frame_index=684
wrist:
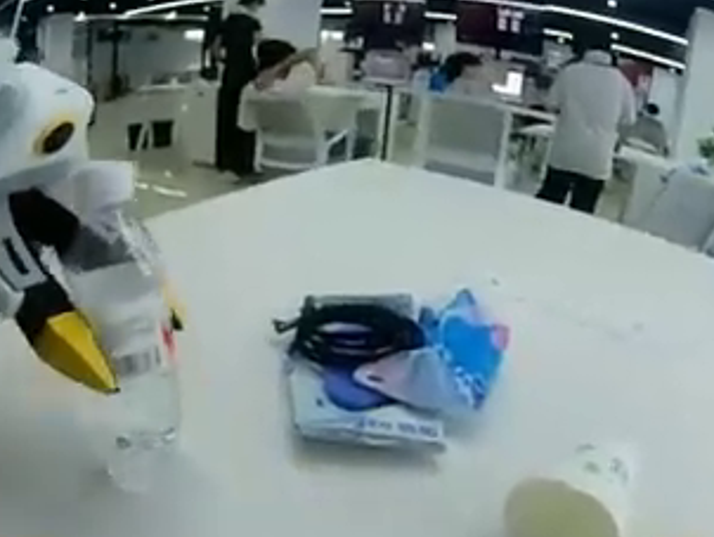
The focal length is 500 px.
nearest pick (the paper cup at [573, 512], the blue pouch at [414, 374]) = the paper cup
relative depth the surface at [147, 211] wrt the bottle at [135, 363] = 2.95 m
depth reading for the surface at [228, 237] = 0.69 m
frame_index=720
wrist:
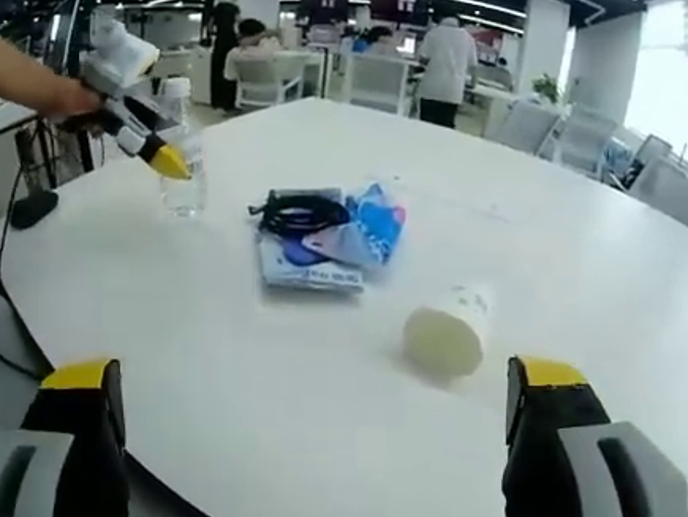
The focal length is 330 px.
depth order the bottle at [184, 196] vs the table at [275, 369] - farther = the bottle
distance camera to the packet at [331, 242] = 0.38 m
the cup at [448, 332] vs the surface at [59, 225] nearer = the cup at [448, 332]
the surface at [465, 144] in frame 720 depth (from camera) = 0.92 m
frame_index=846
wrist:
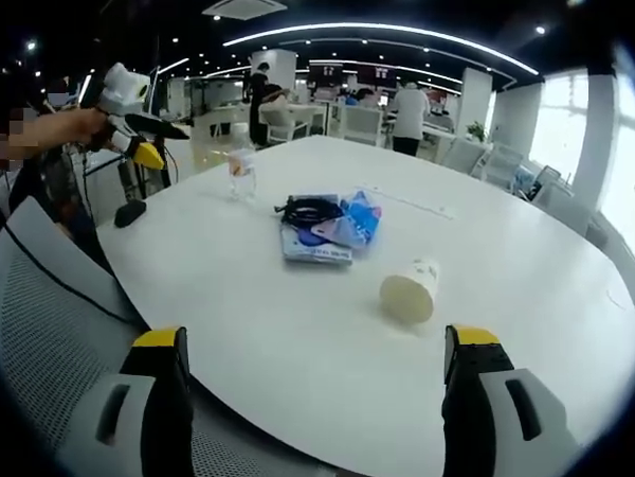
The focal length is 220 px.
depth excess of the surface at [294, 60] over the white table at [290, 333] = 4.63 m
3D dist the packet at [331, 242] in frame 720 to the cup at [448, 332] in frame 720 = 0.18 m
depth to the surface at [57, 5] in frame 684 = 5.12 m
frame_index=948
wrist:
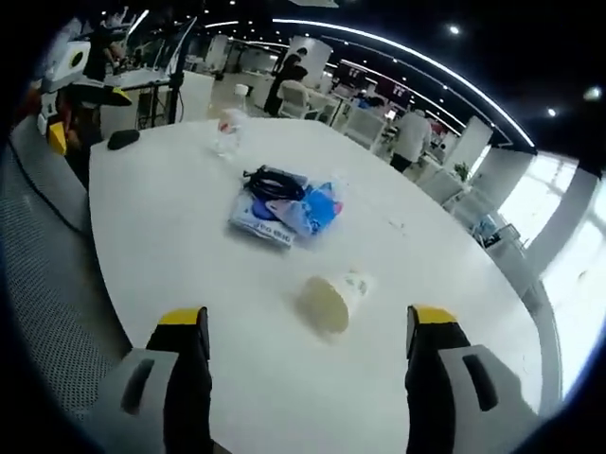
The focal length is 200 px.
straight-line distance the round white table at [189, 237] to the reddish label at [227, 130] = 0.27 m
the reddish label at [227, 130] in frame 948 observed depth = 0.39 m
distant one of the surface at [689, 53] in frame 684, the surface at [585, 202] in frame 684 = the surface at [689, 53] in frame 684
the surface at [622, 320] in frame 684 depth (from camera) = 0.57 m
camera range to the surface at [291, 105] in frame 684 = 3.09 m
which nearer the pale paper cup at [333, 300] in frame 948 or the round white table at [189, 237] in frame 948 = the pale paper cup
